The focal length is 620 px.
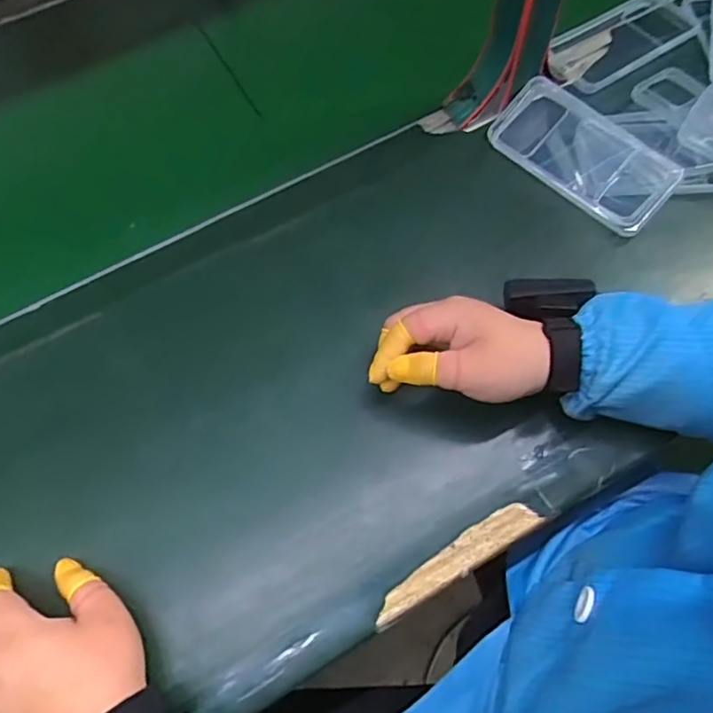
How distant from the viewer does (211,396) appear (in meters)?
0.544

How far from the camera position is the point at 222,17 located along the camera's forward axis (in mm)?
1351

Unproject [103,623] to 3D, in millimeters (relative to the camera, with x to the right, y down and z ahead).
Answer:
(-174, 183, 429)

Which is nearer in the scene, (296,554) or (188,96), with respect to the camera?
(296,554)

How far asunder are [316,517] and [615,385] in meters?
0.251

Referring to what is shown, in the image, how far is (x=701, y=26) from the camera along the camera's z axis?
2.358ft

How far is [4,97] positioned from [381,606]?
0.968 m

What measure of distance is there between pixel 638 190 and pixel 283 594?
0.498 meters

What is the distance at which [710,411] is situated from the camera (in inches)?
18.68

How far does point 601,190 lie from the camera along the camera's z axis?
2.037ft

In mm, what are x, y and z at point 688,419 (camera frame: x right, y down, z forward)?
(253, 48, 484)

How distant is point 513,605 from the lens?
0.556 metres

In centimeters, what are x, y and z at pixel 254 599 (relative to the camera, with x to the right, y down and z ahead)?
(-7.8, 18.6, 48.1)

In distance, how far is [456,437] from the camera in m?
0.541

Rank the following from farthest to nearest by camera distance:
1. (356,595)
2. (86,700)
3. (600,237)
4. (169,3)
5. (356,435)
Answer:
1. (169,3)
2. (600,237)
3. (356,435)
4. (356,595)
5. (86,700)

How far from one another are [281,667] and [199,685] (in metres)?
0.060

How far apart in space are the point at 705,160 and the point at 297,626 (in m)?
0.576

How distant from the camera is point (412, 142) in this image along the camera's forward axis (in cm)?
66.1

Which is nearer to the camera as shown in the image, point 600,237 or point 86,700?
point 86,700

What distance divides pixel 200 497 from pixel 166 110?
496 millimetres

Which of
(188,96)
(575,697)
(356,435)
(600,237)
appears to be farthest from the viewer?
(188,96)

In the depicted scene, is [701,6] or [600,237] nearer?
[600,237]

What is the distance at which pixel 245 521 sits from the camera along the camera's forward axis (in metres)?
0.505
